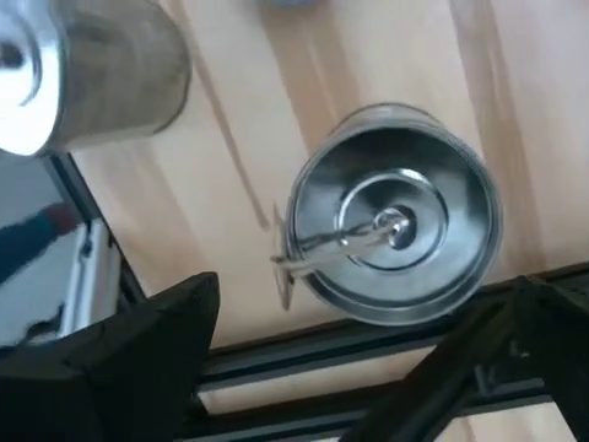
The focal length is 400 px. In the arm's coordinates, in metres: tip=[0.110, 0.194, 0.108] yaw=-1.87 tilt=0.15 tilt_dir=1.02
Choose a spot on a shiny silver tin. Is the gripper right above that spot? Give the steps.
Shiny silver tin: pixel (390, 230)
Where the gripper would land: (373, 244)
Offset right in the image ≈ 0.006 m
Offset up in the image ≈ 0.005 m
Image right, in the arm's axes = (cos(yaw), sin(yaw)) = (cos(-1.87), sin(-1.87)) = (-0.295, -0.956)
Image up, in the arm's axes = (-sin(yaw), cos(yaw)) = (0.956, -0.295)
Move = offset right · image right + offset up · image up = 0.006 · (-0.295, -0.956) + 0.005 · (0.956, -0.295) = (0.003, -0.007) m
New position = tip + move = (0.110, 0.194) + (0.003, -0.007) = (0.113, 0.187) m
Distance to move = √(0.003² + (-0.007)²) = 0.008 m
Lined up (within 0.02 m)? 0.008 < 0.02, so yes
